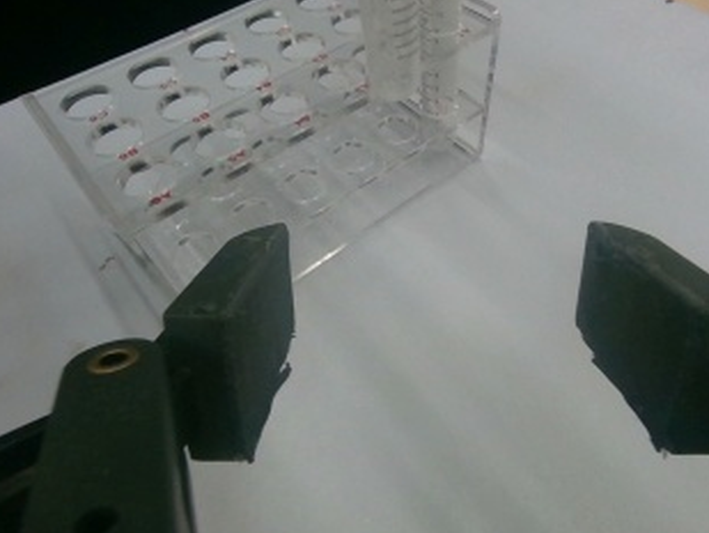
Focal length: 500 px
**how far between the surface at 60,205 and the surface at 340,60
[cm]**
16.1 centimetres.

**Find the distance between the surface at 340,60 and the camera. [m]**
0.178 metres.

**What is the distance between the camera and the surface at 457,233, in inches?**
8.5 inches.

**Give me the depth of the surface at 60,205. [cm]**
25.3 centimetres.

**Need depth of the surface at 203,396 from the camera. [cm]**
7.5 centimetres.

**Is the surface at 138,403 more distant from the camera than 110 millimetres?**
No.

